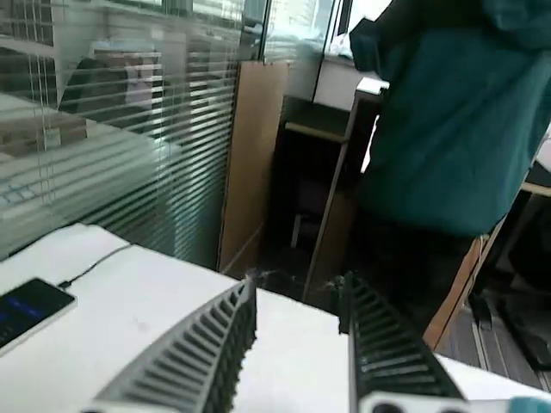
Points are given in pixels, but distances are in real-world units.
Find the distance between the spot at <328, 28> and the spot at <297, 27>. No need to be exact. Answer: 55 centimetres
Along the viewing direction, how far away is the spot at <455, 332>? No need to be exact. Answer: 197 centimetres
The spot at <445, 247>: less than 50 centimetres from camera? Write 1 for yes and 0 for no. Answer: 0
